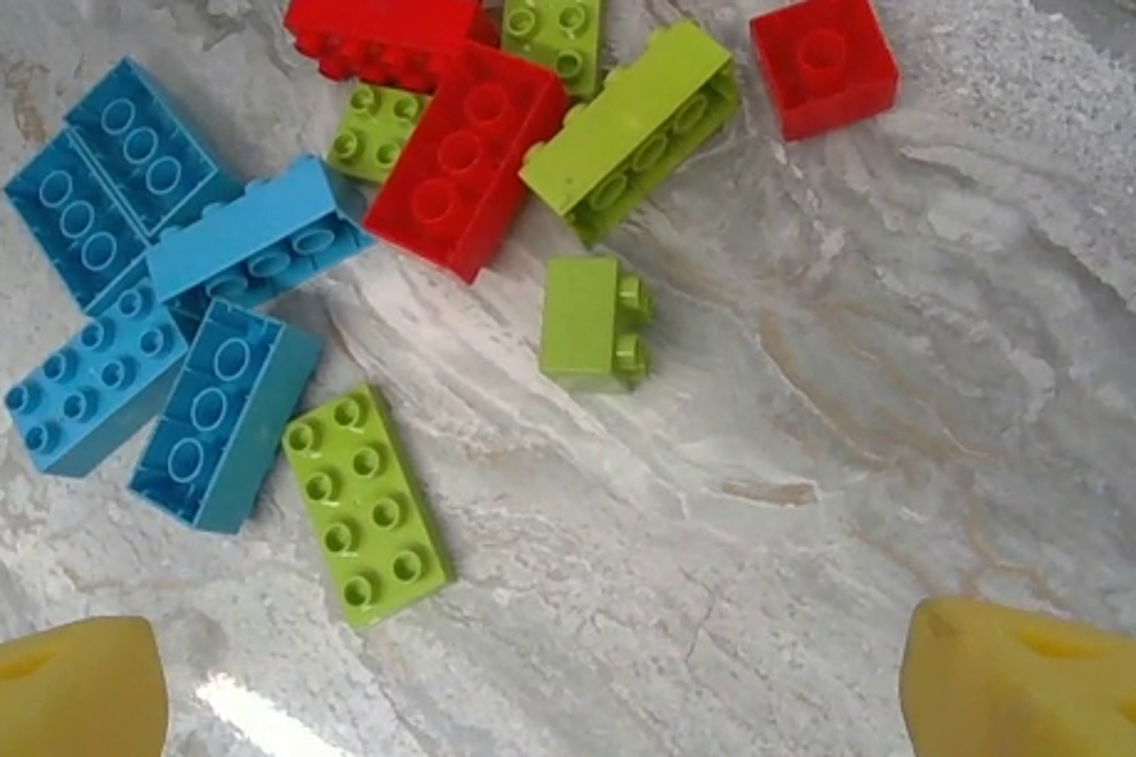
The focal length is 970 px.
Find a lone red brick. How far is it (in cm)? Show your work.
Position in the image: (822, 60)
Edge pixels: (804, 2), (848, 125)
Span in pixels = sqrt((848 - 804)^2 + (125 - 2)^2) = 131 px
Real span ≈ 3.6 cm
Depth = focal length * real span / span in pixels = 970 * 3.6 / 131 = 26.7 cm
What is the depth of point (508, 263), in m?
0.296
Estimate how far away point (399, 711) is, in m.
0.269
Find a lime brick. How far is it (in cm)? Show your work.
Position in the image: (367, 500)
Edge pixels: (325, 405), (404, 607)
Span in pixels = sqrt((404 - 325)^2 + (607 - 405)^2) = 217 px
Real span ≈ 6.2 cm
Depth = focal length * real span / span in pixels = 970 * 6.2 / 217 = 27.7 cm
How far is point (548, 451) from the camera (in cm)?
27.7
